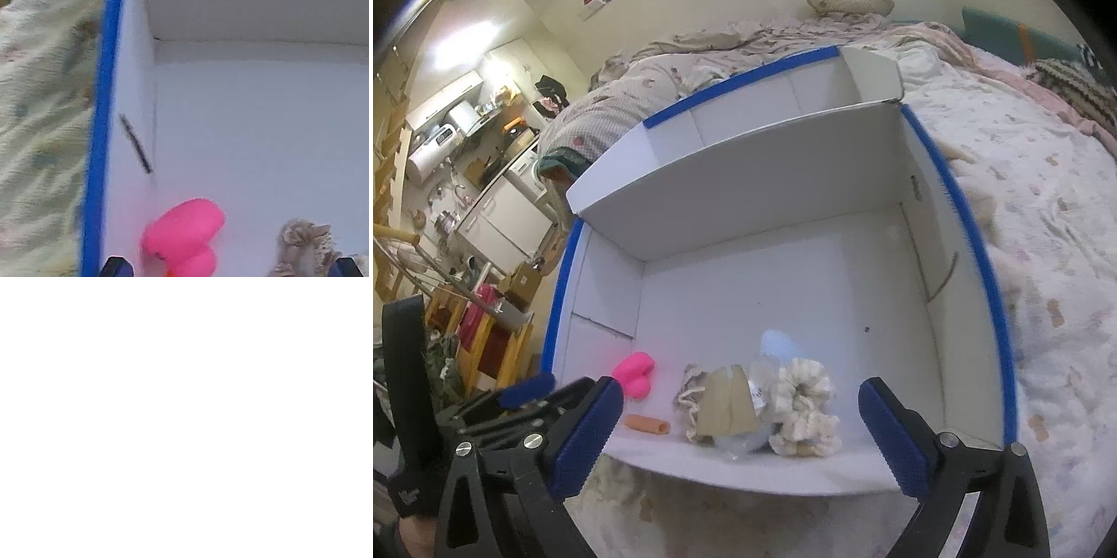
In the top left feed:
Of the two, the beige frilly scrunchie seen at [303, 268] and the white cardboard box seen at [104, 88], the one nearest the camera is the white cardboard box.
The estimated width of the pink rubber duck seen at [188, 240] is 4.4 cm.
